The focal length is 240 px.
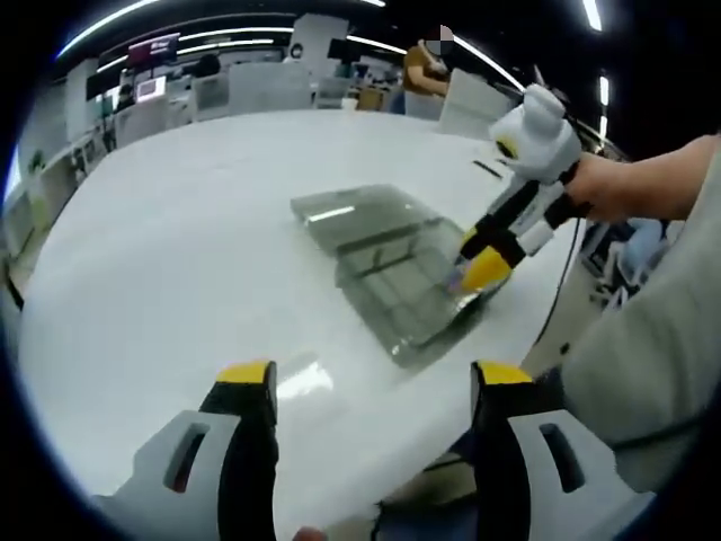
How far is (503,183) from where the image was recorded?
654mm

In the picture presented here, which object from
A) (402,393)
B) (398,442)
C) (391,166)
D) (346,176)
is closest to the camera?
(398,442)

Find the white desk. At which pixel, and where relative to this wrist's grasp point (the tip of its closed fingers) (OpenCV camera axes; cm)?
(169,282), offset (-22.2, -2.9, 7.3)

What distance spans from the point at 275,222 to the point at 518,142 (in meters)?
0.295

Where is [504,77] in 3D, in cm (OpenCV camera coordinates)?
(269.2, -374.4, 315.8)

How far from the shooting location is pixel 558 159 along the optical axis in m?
0.138

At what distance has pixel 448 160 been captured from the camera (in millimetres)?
674

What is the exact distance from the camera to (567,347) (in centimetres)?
114.3

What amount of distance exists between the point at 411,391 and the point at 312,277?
5.90 inches

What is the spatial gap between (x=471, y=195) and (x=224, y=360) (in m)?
0.542

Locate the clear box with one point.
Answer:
[394, 271]

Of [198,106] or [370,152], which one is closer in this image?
[370,152]

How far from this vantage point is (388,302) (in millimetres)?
242

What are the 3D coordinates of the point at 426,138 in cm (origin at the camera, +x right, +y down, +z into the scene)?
(22.3, -50.1, 85.3)

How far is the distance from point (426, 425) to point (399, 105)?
5.621 feet

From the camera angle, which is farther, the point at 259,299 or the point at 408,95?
the point at 408,95

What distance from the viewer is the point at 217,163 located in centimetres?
41.0

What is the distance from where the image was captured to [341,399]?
0.164 metres

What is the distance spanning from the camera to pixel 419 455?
0.137m
